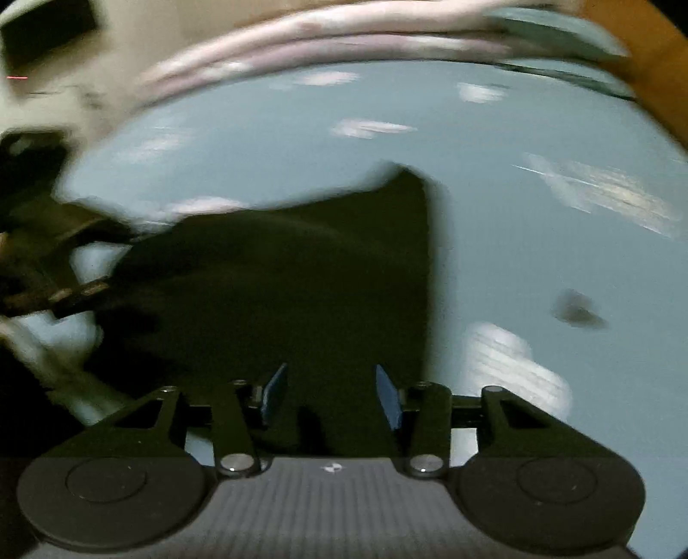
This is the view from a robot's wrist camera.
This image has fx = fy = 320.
[INFO] point column 460, row 110 camera range: 46.6cm.
[INFO] camera-to-point column 102, row 92 distance: 131.4cm.
[INFO] point column 570, row 400 vs point column 539, row 109 closest: Point column 570, row 400.
[INFO] point column 135, row 451 range from camera: 5.3cm.
[INFO] 3D dist point column 570, row 400 to point column 135, row 451: 24.4cm.
[INFO] point column 95, row 253 camera distance: 41.2cm.
[INFO] viewer distance to point column 380, row 121: 47.4cm.
